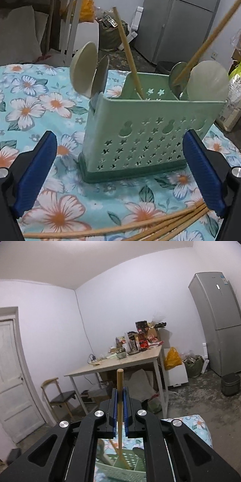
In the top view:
Measure how far pixel <154, 108> and the green perforated utensil basket at <148, 129> are from each other. Give it in mm.
32 mm
Which of the two, the green perforated utensil basket at <148, 129> or pixel <182, 36>, is further from the camera?
pixel <182, 36>
how far away is pixel <60, 90> from the camera in this shot
Give it in mm.
386 mm
